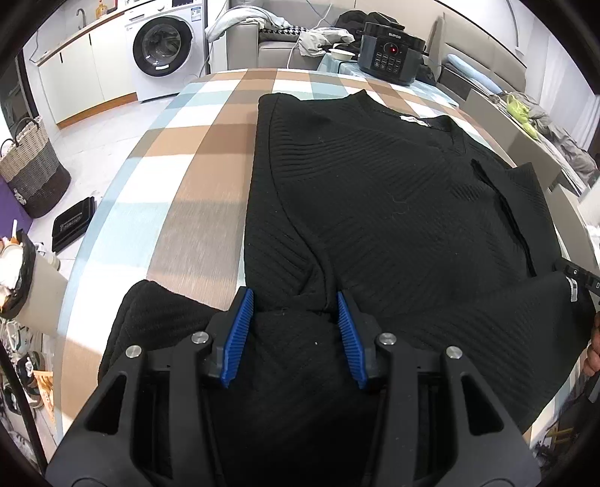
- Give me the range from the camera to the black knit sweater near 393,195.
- 7.5 in.
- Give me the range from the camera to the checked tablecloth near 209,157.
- 9.1 in.
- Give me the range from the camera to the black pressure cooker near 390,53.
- 26.9 in.
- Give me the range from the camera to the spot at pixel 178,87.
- 56.1 in.
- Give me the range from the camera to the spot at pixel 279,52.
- 44.0 in.
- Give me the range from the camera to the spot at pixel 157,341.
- 3.9 in.
